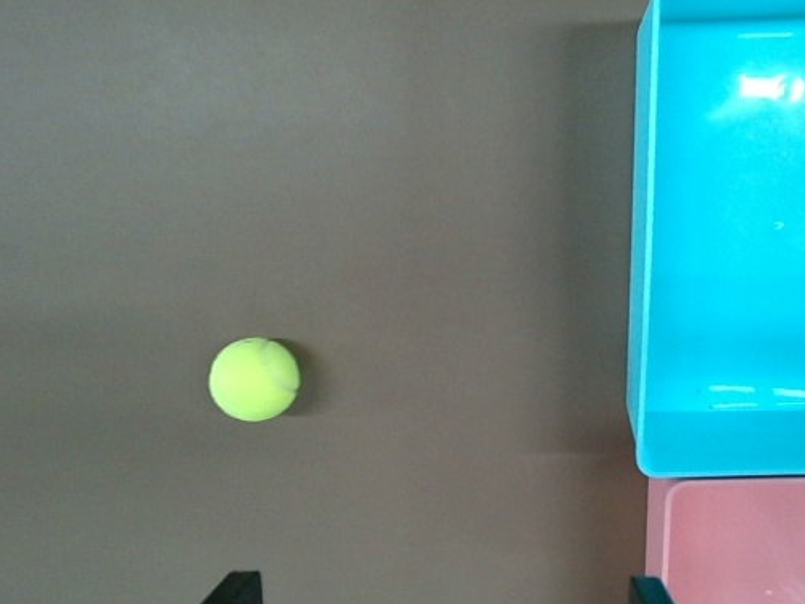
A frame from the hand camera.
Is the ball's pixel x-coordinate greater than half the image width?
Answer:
No
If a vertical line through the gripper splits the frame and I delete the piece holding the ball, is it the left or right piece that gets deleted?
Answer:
Left
